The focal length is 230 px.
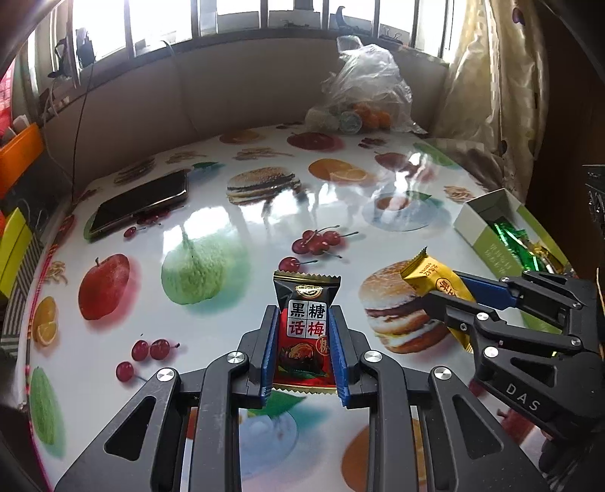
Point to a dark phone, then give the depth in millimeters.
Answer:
(141, 204), 249 millimeters

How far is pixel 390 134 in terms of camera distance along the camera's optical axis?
16.41 inches

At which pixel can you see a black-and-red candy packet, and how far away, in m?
(306, 325), 0.112 m

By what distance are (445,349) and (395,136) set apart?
418mm

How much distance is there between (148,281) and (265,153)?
25.8 centimetres

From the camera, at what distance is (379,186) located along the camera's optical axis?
0.28m

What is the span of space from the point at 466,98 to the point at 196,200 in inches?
31.22

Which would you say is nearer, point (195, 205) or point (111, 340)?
point (111, 340)

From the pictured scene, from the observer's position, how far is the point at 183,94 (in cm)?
33.5

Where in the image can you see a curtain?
(495, 87)

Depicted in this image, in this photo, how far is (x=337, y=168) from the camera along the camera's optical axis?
31.0 centimetres

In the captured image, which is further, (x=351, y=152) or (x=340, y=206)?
(x=351, y=152)

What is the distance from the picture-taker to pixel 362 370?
7.5cm

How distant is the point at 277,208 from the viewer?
9.85 inches

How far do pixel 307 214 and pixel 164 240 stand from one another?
0.518ft

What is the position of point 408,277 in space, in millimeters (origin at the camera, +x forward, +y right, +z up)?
(144, 72, -16)

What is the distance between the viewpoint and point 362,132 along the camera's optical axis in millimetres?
413

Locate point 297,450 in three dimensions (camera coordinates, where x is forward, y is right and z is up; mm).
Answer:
(108, -3, -124)

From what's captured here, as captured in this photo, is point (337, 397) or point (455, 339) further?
point (455, 339)

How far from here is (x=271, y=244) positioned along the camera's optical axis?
217 millimetres
